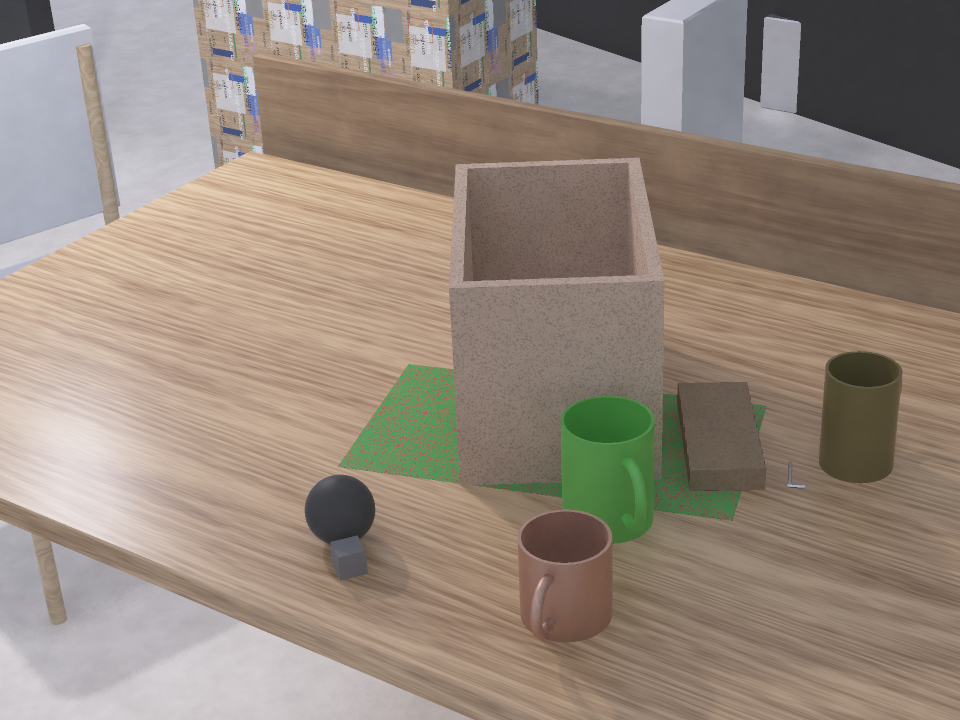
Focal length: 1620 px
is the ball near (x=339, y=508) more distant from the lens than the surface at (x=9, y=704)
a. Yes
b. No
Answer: b
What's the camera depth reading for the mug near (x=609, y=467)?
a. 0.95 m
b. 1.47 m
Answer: b
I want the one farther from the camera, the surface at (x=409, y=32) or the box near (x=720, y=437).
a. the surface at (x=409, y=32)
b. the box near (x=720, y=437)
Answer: a
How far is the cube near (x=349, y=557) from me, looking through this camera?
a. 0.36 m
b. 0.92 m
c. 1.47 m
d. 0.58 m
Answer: c
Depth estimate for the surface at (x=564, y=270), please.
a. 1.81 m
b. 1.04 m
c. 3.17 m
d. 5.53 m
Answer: a
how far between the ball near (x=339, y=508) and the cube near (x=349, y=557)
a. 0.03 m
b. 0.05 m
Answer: b
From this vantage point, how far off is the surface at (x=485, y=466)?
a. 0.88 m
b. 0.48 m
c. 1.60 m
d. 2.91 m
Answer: c
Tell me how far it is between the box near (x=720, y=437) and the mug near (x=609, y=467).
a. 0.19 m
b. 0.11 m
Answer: a
